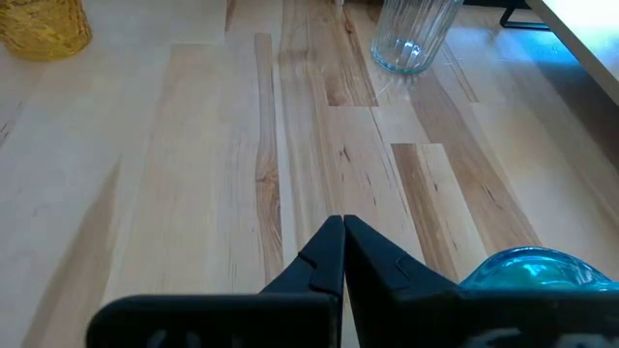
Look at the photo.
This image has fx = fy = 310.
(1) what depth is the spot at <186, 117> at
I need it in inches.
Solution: 9.3 in
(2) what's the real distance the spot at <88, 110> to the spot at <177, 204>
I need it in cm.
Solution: 10.7 cm
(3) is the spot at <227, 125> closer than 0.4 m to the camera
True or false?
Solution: true
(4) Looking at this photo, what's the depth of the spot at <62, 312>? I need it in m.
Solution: 0.156 m
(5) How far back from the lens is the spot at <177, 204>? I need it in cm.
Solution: 19.6 cm
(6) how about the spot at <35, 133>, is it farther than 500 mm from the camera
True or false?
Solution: false
